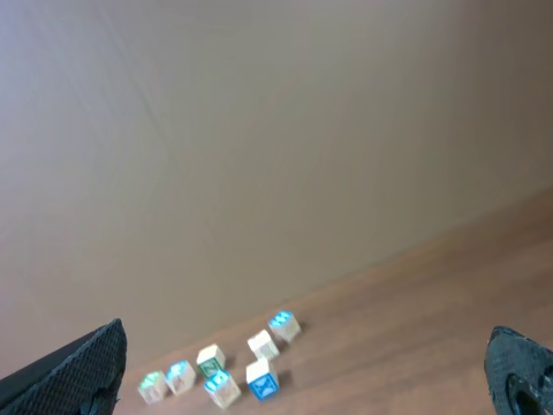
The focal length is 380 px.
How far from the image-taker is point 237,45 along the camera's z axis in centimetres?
56.3

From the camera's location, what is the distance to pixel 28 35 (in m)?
0.591

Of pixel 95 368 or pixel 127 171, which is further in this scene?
pixel 127 171

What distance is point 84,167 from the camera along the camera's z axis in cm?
64.1

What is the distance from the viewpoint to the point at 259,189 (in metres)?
0.620

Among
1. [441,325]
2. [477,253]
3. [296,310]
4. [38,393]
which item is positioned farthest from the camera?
[296,310]

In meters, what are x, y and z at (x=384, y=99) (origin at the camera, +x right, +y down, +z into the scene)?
(0.166, -0.165, 0.561)

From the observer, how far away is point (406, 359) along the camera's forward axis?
39.5 centimetres

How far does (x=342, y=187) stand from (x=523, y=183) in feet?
0.963

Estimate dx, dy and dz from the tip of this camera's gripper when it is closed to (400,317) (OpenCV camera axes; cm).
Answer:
(15.0, 10.5, 36.8)

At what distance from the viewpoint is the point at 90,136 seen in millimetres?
625

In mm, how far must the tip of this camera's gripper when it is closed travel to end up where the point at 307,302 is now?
551

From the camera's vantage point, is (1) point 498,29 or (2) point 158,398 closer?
(1) point 498,29

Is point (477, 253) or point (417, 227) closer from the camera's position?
point (477, 253)

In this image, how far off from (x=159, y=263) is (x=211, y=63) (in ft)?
1.144

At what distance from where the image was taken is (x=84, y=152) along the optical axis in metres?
0.634

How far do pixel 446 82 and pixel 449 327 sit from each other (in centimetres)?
36.1

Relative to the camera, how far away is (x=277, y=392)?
45.8 cm

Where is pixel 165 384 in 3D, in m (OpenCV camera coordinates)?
(-0.170, 0.273, 0.591)

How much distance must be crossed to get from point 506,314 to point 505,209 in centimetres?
25.9

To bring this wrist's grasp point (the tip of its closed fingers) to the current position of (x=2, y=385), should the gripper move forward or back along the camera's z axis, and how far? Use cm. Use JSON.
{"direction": "back", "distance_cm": 2.8}

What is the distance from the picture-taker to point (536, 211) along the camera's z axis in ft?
1.722

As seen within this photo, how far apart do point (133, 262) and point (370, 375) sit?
0.461 metres

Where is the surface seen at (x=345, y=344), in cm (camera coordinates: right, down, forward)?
(8.9, 17.5, 47.3)

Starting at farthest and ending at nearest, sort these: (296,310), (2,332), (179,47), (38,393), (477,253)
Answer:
(2,332), (296,310), (179,47), (477,253), (38,393)

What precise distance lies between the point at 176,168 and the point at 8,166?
0.929 feet

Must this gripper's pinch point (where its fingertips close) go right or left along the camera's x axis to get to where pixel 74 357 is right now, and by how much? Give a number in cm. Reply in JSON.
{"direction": "left", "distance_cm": 4.8}
